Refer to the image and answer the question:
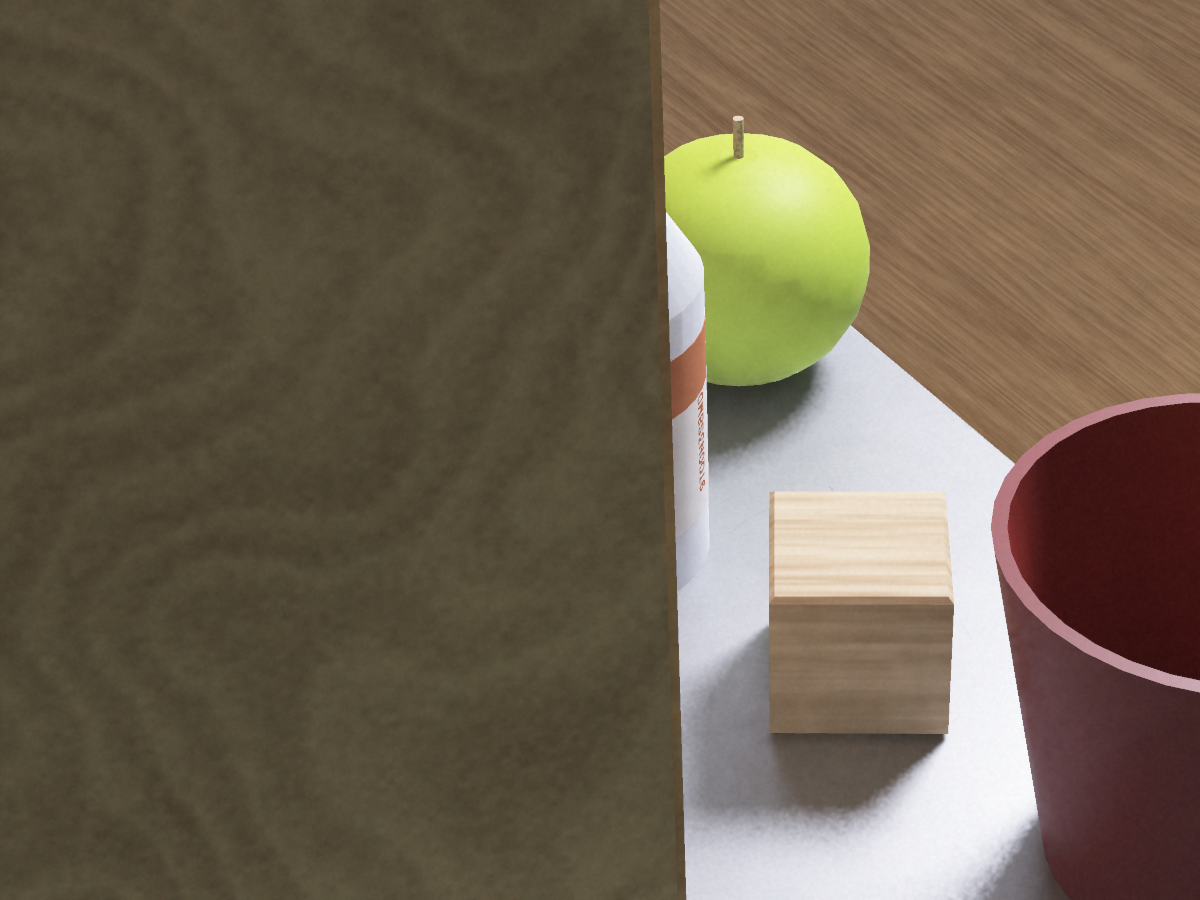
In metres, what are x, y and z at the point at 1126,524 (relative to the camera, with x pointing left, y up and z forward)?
(-0.103, -0.015, 0.552)

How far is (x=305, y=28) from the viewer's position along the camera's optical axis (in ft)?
1.175

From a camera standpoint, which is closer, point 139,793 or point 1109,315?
point 139,793

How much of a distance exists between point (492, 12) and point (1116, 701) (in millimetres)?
190

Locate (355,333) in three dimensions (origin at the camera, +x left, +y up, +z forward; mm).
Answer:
(33, 16, 387)

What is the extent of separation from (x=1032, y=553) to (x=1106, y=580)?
1.10 inches

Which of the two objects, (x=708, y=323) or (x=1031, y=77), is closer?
(x=708, y=323)

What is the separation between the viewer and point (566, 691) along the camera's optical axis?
43.5 centimetres

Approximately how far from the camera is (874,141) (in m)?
2.107

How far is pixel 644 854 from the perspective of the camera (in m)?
0.461

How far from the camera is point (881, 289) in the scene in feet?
6.387

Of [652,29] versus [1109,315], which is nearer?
[652,29]

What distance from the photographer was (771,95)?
216.9 centimetres

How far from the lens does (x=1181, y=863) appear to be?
0.511 m

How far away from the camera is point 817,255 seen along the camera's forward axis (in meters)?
0.653

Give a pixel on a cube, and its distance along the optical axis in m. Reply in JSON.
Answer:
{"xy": [859, 612], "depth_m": 0.564}

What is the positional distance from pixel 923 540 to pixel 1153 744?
0.097 metres
